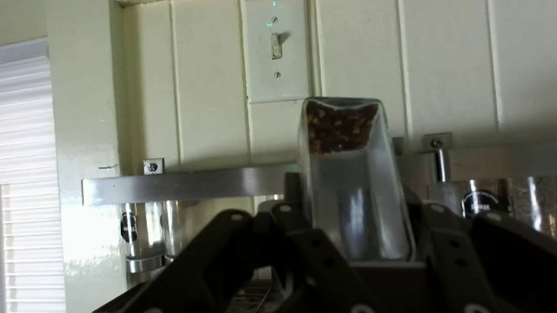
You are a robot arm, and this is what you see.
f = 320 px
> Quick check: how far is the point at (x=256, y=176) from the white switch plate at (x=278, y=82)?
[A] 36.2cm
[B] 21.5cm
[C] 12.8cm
[C]
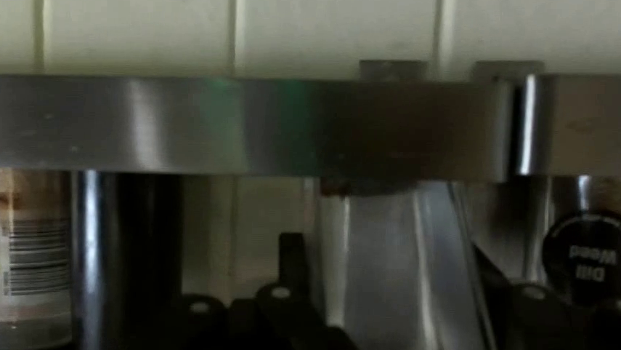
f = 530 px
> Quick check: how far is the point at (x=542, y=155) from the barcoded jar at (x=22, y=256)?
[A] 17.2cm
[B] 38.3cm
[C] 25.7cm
[A]
